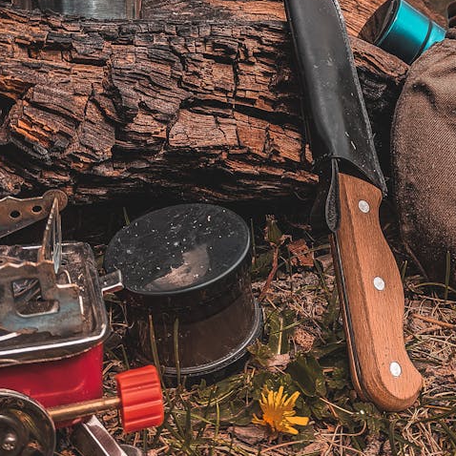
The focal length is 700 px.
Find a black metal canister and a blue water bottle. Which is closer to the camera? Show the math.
Black metal canister: at (189, 287), depth ≈ 39.8 cm
Blue water bottle: at (424, 33), depth ≈ 58.4 cm
Comparison: 39.8 < 58.4
Closer: black metal canister
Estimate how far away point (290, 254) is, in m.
0.536
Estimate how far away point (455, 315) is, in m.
0.482
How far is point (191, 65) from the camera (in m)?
0.494
